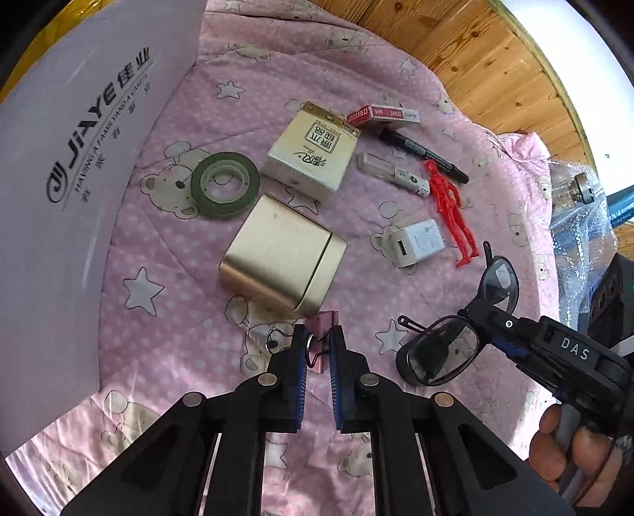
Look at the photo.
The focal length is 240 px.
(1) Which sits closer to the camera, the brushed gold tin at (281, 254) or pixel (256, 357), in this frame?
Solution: brushed gold tin at (281, 254)
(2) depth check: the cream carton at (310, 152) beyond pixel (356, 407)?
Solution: yes
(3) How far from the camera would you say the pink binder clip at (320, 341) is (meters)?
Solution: 0.122
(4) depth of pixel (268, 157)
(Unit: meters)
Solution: 0.145
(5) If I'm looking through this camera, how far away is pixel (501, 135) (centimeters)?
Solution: 33.1
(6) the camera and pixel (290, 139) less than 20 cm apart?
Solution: yes
